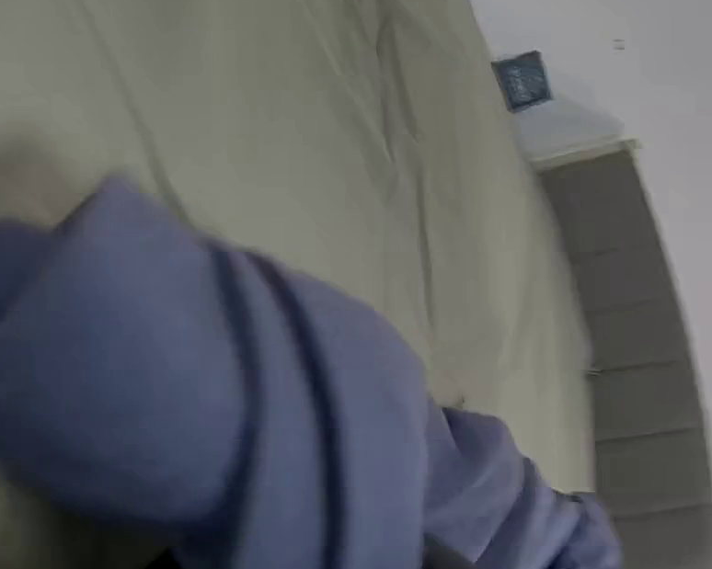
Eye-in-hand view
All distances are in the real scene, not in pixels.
| Euclidean pixel (572, 233)–pixel (584, 180) | 0.19 m |
| lens-to-pixel (579, 240) distance | 1.28 m |
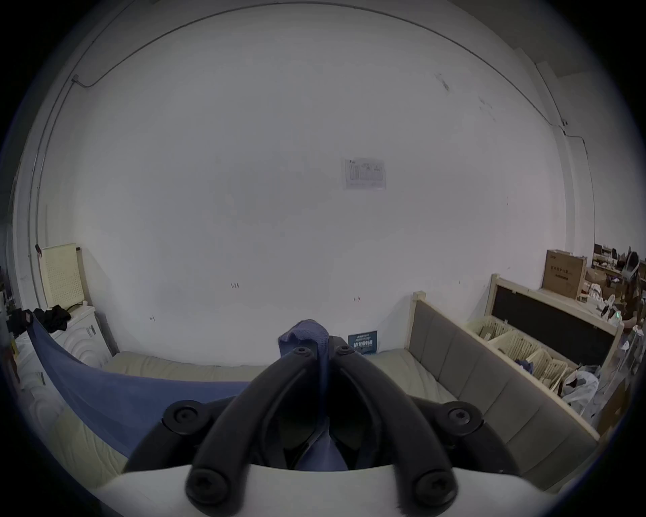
| Euclidean pixel (399, 232)–pixel (396, 216) | 0.09 m |
| lens-to-pixel (183, 170) distance | 0.74 m |
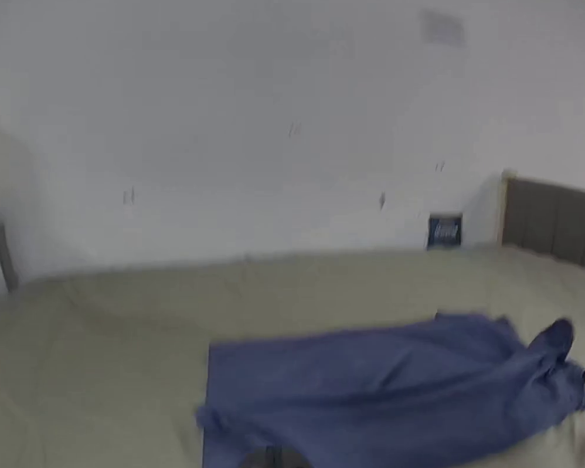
| Euclidean pixel (415, 202)–pixel (179, 372) | 1.18 m |
| lens-to-pixel (547, 162) distance | 1.40 m |
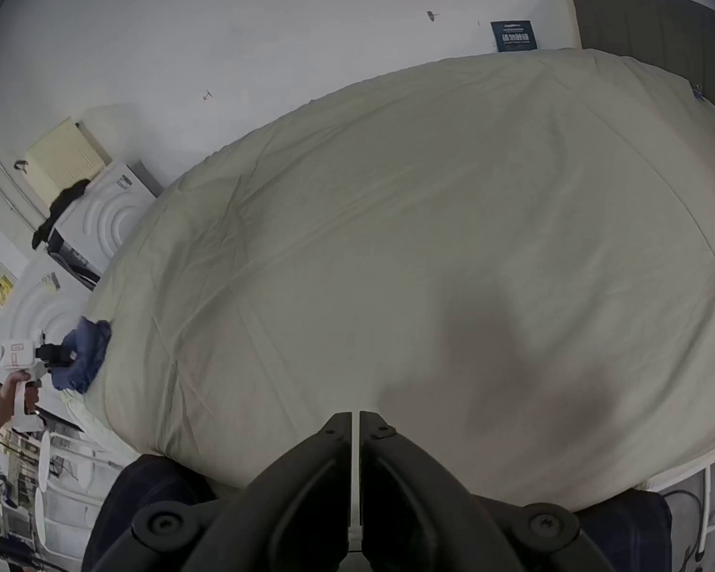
| Euclidean pixel (451, 148)–pixel (352, 211) | 0.14 m |
| lens-to-pixel (211, 252) distance | 0.36 m |
